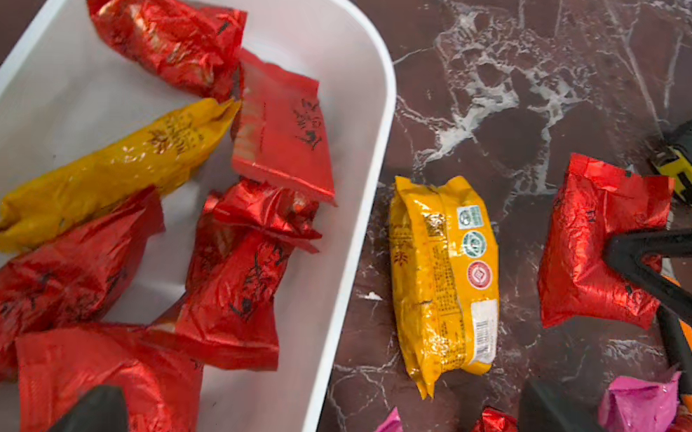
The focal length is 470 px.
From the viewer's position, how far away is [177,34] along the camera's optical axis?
0.236 m

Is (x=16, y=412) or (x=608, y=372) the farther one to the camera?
(x=608, y=372)

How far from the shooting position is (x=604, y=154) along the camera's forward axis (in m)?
0.413

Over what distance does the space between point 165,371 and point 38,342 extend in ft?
0.160

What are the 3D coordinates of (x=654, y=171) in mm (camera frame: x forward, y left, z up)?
(436, -274, 41)

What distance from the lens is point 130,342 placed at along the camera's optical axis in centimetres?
18.7

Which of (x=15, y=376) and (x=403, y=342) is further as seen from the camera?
(x=403, y=342)

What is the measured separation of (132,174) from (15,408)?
112 mm

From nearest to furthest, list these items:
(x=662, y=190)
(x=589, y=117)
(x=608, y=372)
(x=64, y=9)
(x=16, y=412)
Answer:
(x=64, y=9)
(x=16, y=412)
(x=662, y=190)
(x=608, y=372)
(x=589, y=117)

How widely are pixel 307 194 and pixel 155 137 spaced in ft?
0.240

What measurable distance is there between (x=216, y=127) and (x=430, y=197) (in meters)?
0.136

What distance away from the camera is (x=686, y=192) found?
42.5 centimetres

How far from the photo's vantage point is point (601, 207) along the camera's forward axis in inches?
10.86

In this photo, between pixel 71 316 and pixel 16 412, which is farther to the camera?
pixel 16 412

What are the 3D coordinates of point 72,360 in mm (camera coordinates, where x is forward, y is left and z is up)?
(171, 97, -46)

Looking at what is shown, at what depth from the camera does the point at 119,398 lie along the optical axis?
3.80 inches

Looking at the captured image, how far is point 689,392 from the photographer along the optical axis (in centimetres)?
38.0

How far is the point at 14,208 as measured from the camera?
0.169m

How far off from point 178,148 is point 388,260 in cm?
15.4

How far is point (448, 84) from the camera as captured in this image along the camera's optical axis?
35.4cm

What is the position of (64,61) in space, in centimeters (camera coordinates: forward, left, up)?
(20.6, 13.2, 6.8)

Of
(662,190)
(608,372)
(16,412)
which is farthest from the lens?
(608,372)

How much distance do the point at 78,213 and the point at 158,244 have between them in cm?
6.3
